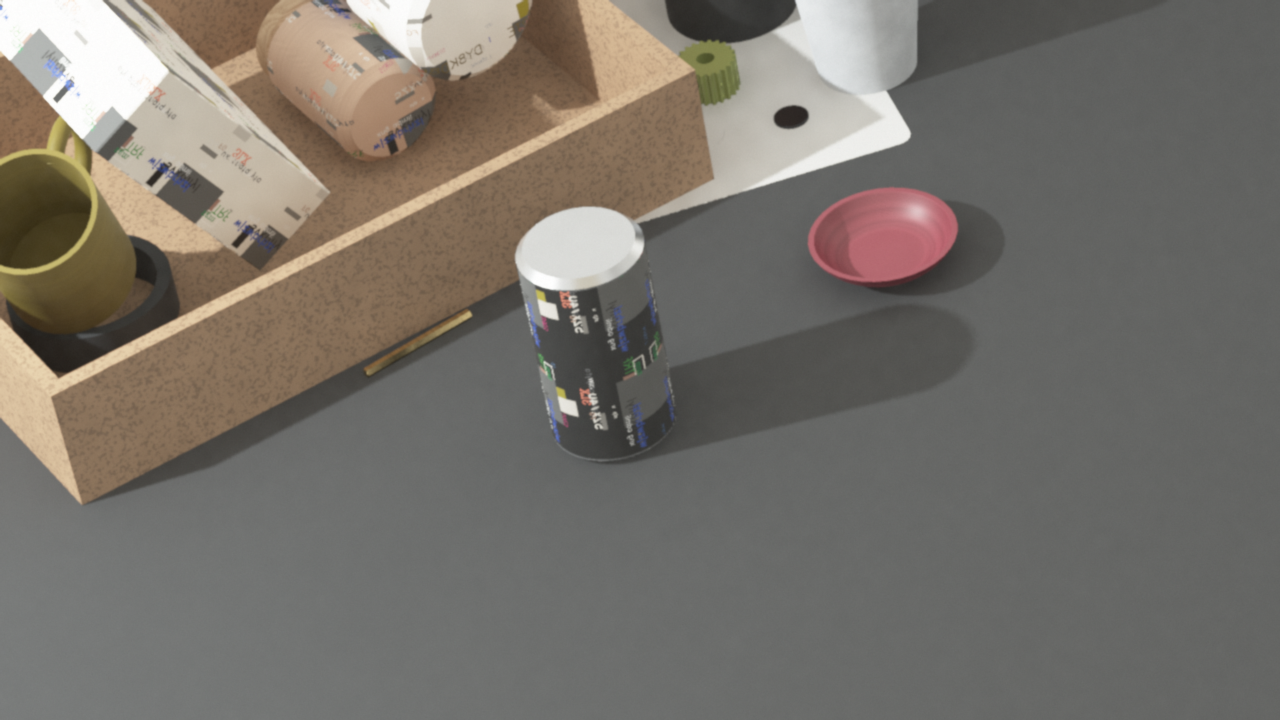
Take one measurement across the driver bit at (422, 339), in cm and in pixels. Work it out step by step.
Real span ≈ 6.9 cm
Edges: (364, 374), (470, 312)
Span in the image = √((470 - 364)² + (374 - 312)²) = 123 px
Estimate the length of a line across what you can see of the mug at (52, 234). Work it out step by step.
Real span ≈ 10.3 cm
Edges: (18, 152), (91, 327)
Span in the image = √((91 - 18)² + (327 - 152)²) = 190 px
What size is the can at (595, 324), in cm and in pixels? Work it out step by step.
Real span ≈ 13.4 cm
Edges: (572, 209), (622, 459)
Span in the image = √((622 - 572)² + (459 - 209)²) = 255 px
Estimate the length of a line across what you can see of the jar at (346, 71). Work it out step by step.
Real span ≈ 6.1 cm
Edges: (307, 116), (379, 34)
Span in the image = √((379 - 307)² + (116 - 34)²) = 109 px
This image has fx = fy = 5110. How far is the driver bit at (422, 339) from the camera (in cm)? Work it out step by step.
Depth = focal length · real span / span in the image = 5110 · 6.9 / 123 = 286.7 cm
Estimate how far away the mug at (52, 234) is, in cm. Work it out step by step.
Depth = focal length · real span / span in the image = 5110 · 10.3 / 190 = 277.0 cm
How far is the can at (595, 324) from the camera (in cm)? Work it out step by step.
Depth = focal length · real span / span in the image = 5110 · 13.4 / 255 = 268.5 cm
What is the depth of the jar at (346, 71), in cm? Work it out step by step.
Depth = focal length · real span / span in the image = 5110 · 6.1 / 109 = 286.0 cm
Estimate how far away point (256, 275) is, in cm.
280.1
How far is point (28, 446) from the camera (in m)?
2.72
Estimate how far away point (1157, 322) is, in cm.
266.0
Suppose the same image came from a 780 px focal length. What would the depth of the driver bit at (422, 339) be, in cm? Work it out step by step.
Depth = focal length · real span / span in the image = 780 · 6.9 / 123 = 43.8 cm
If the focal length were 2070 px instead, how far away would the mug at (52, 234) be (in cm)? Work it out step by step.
Depth = focal length · real span / span in the image = 2070 · 10.3 / 190 = 112.2 cm
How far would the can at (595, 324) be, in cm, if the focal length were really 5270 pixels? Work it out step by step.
Depth = focal length · real span / span in the image = 5270 · 13.4 / 255 = 276.9 cm
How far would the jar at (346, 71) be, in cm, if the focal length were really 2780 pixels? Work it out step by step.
Depth = focal length · real span / span in the image = 2780 · 6.1 / 109 = 155.6 cm
